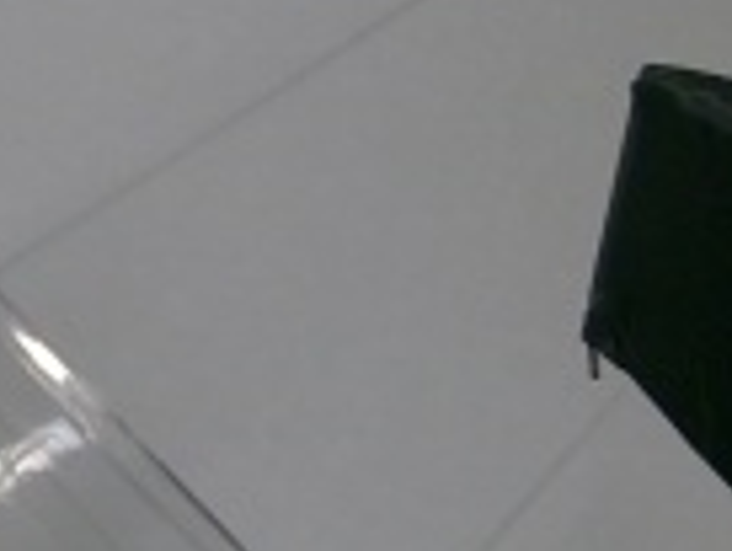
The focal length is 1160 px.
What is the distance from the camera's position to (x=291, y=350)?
216 mm

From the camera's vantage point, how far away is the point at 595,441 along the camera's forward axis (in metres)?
0.23

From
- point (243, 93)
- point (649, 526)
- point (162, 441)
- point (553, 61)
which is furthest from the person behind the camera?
point (553, 61)

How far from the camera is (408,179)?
0.25 meters

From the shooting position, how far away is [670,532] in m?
0.23

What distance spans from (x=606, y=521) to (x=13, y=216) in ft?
0.39

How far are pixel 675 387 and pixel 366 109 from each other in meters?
0.17

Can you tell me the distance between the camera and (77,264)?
0.679ft

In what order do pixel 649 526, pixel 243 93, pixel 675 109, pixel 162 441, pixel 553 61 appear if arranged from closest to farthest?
pixel 675 109, pixel 162 441, pixel 649 526, pixel 243 93, pixel 553 61

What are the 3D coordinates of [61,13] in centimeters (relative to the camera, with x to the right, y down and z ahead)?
(-6.5, -5.7, 24.2)

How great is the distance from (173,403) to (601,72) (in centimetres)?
15.1

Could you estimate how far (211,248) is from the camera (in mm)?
222

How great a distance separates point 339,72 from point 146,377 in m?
0.10

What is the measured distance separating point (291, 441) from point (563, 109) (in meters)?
0.12

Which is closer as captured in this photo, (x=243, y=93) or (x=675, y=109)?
(x=675, y=109)

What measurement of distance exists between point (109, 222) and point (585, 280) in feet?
0.33

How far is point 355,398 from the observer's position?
8.49 inches

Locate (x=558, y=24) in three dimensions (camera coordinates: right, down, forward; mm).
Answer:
(45, -62, 304)

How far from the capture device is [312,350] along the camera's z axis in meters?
0.22

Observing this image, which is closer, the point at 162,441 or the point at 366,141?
the point at 162,441

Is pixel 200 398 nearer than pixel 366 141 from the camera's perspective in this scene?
Yes

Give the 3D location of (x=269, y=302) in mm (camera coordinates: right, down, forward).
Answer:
(-19, 5, 220)

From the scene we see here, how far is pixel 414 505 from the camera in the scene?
0.683 feet
